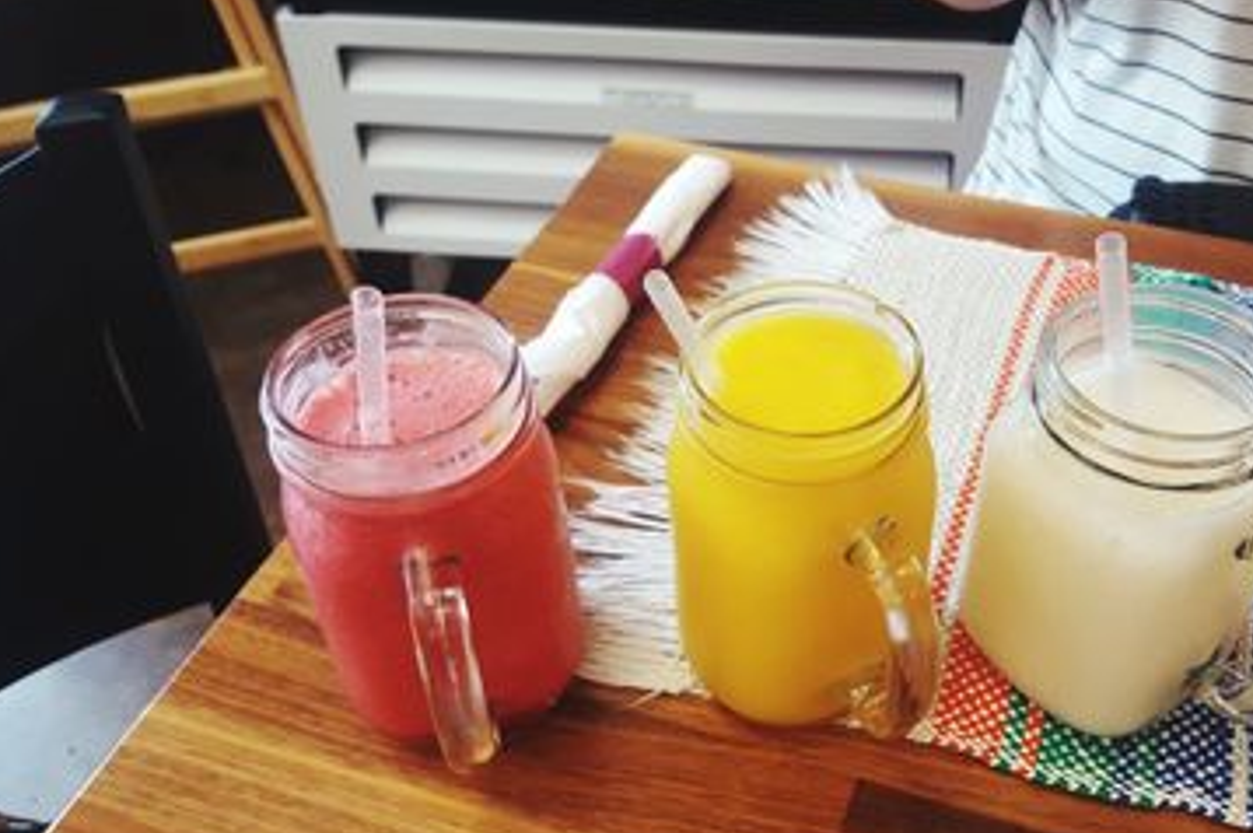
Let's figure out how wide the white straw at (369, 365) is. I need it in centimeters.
0.8 centimeters
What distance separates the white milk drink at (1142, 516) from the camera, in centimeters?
61.6 centimeters
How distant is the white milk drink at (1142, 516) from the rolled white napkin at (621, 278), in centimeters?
27.5 centimeters
